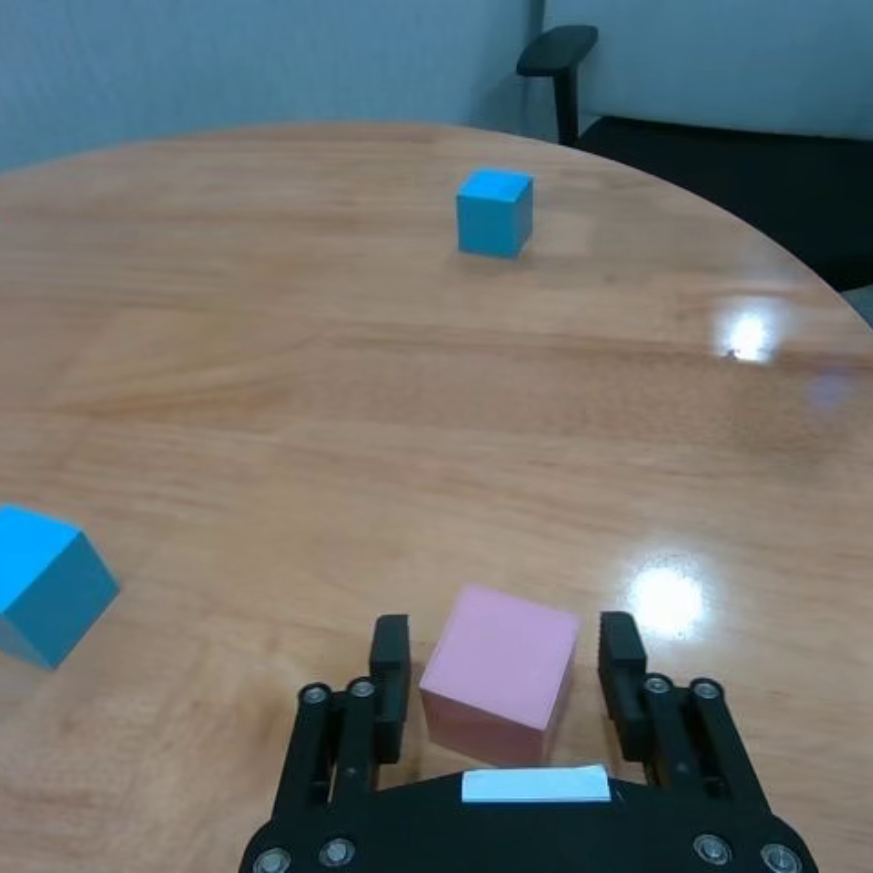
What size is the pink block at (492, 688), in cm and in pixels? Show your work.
Actual span ≈ 4.0 cm
Opposite edges: (473, 755), (520, 598)
Span in the image = √((520 − 473)² + (755 − 598)²) = 164 px
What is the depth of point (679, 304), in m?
0.32
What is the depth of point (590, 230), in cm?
36.7
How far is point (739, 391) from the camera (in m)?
0.27
